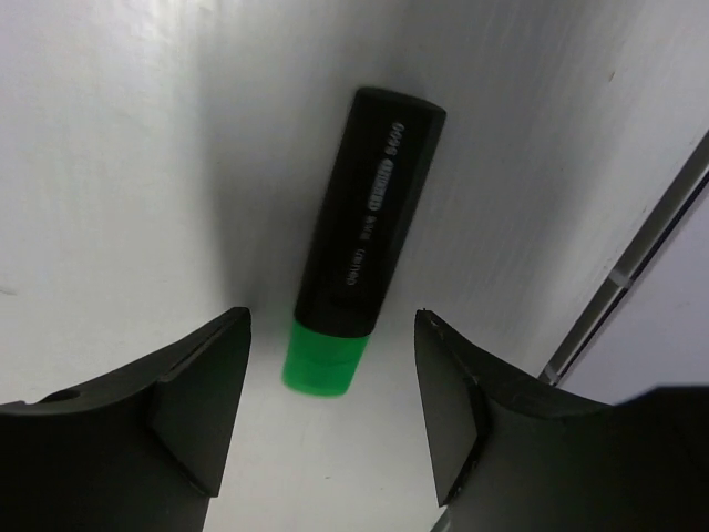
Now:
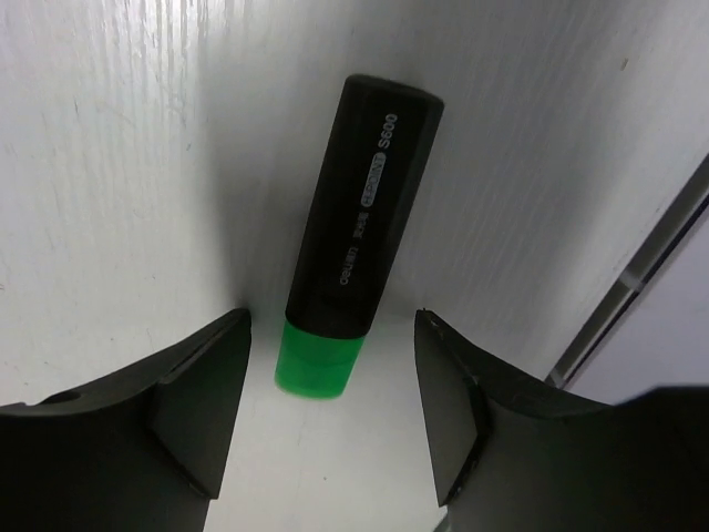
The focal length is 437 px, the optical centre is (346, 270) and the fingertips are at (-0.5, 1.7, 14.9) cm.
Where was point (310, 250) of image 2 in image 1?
[319, 253]
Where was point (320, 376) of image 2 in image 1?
[326, 374]
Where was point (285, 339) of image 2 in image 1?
[293, 339]
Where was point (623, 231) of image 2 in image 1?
[611, 231]
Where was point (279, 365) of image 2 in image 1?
[287, 364]
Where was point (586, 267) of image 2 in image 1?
[577, 266]
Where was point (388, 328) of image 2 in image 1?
[391, 327]
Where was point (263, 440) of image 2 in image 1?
[268, 439]
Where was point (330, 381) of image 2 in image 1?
[335, 380]
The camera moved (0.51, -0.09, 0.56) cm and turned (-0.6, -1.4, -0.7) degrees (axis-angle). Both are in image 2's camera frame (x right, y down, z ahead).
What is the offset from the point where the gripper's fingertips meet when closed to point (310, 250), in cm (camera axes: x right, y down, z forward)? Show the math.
Match in image 1: (319, 253)
Lens distortion: small
Corrected for the turn = (319, 253) rotated by (0.6, 1.4, 0.7) degrees = (330, 248)
Shift in x = 330 - 310 = 20 px
Pixels from centre = 330 - 346 = -16 px
Depth = (focal length × move right - pixels from centre × move ahead) / shift = (437 × 0.51 - (-16) × 0.56) / 20 = (222.87 - (-8.96)) / 20 = 231.83 / 20 = 11.6 cm
Right of the camera = (x - centre x) × depth / focal length = (310 - 346) × 11.6 / 437 = -1.0 cm
Down from the camera = (y - centre y) × depth / focal length = (250 - 270) × 11.6 / 437 = -0.5 cm
From the fingertips = (right, down, depth) - fingertips = (-1.0, -0.5, 11.6) - (-0.5, 1.7, 14.9) = (-0.5, -2.2, -3.3) cm
Between the fingers? no
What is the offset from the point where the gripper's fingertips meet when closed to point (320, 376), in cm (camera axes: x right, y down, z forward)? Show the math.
Match in image 1: (326, 374)
Lens distortion: small
Corrected for the turn = (326, 374) rotated by (0.6, 1.4, 0.7) degrees = (335, 369)
Shift in x = 335 - 320 = 15 px
Pixels from centre = 335 - 346 = -11 px
Depth = (focal length × move right - pixels from centre × move ahead) / shift = (437 × 0.51 - (-11) × 0.56) / 15 = (222.87 - (-6.16)) / 15 = 229.03 / 15 = 15.3 cm
Right of the camera = (x - centre x) × depth / focal length = (320 - 346) × 15.3 / 437 = -0.9 cm
Down from the camera = (y - centre y) × depth / focal length = (376 - 270) × 15.3 / 437 = 3.7 cm
From the fingertips = (right, down, depth) - fingertips = (-0.9, 3.7, 15.3) - (-0.5, 1.7, 14.9) = (-0.4, 2.0, 0.4) cm
Between the fingers? maybe
